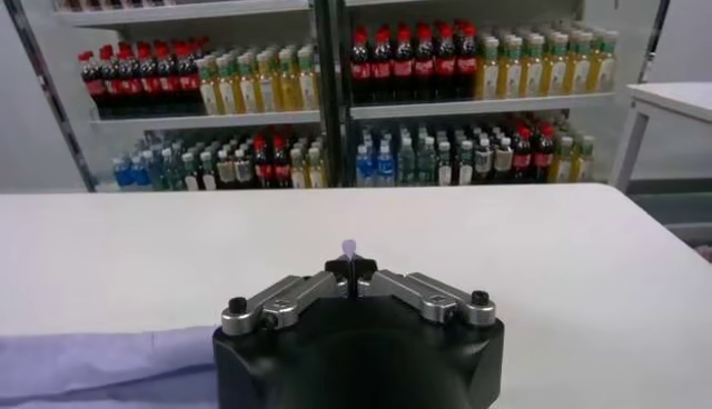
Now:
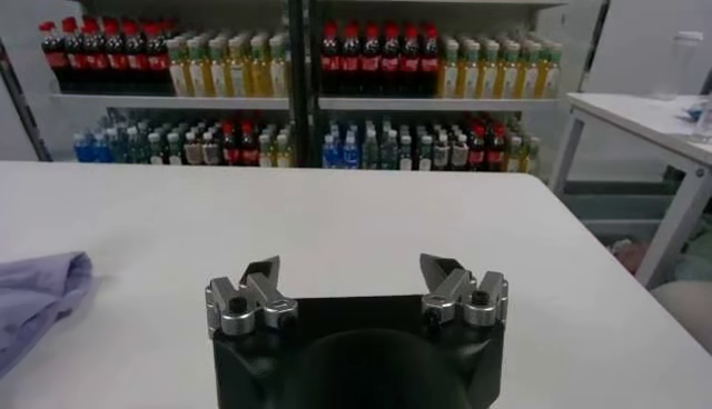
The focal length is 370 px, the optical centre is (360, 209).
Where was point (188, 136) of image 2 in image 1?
[220, 154]
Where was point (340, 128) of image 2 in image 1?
[374, 137]
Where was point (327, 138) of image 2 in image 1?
[360, 148]
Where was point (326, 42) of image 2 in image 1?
[356, 50]
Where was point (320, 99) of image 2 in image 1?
[352, 109]
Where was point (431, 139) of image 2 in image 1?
[471, 144]
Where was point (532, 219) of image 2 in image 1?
[619, 242]
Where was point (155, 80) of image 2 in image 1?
[187, 100]
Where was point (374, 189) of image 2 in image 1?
[419, 210]
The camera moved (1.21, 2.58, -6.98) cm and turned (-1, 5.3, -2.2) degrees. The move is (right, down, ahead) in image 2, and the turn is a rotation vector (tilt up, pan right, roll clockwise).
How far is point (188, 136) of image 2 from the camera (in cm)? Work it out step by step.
In image 1: (220, 154)
Lens distortion: small
Without the rotation = (220, 154) rotated by (1, -5.3, 2.2) degrees = (181, 139)
Parallax in x = 181 − 188 = -7 px, too small to triangulate
Depth ≈ 141.6 cm
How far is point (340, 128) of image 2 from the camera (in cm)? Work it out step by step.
In image 1: (374, 137)
Lens distortion: small
Without the rotation = (374, 137) rotated by (1, -5.3, 2.2) degrees = (343, 130)
Parallax in x = 343 − 340 = 3 px, too small to triangulate
Depth ≈ 155.3 cm
